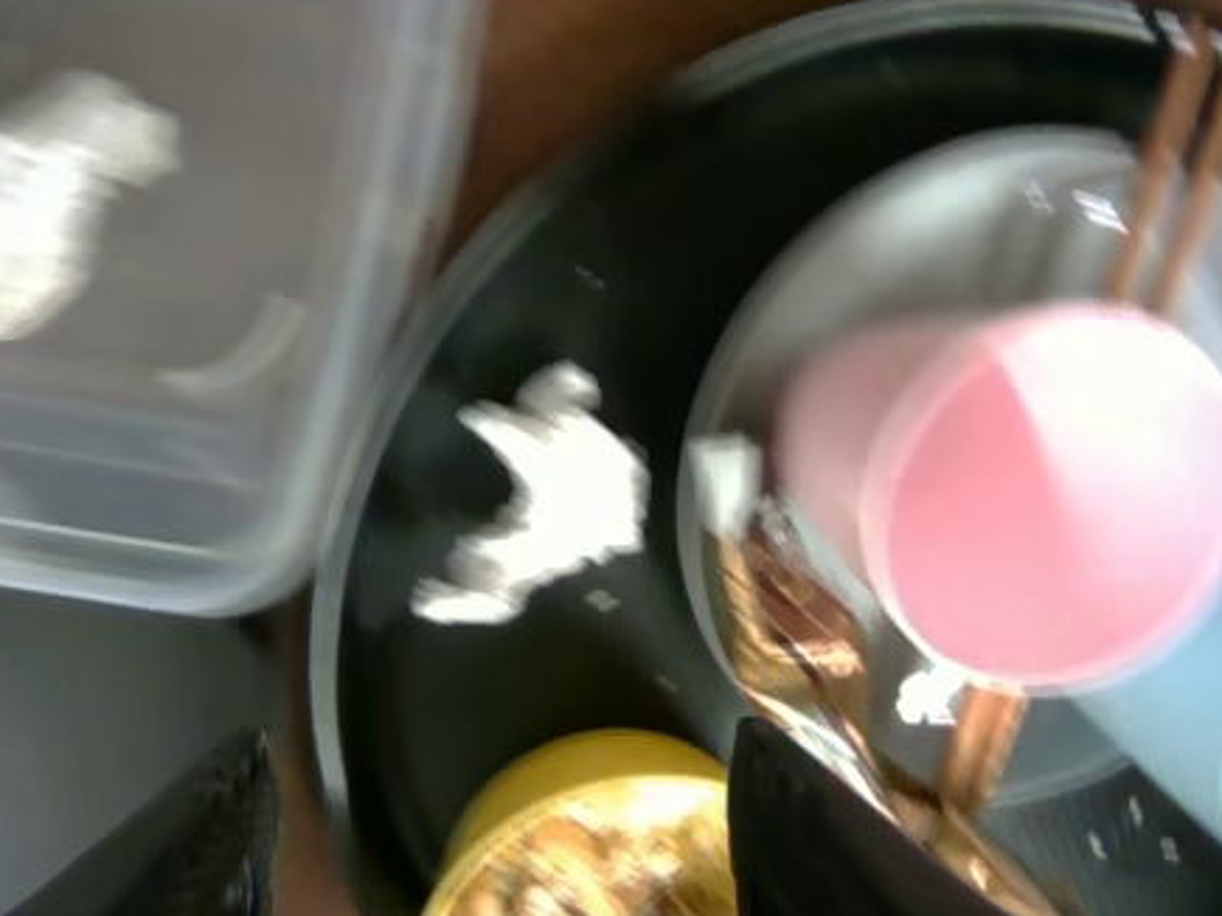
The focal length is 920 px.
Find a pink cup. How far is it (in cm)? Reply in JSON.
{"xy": [1018, 462], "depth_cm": 17.5}
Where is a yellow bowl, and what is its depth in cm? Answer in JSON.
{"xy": [585, 765], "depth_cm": 26.0}
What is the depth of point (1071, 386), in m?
0.17
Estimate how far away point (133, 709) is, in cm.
25.8
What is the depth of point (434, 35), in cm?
23.1
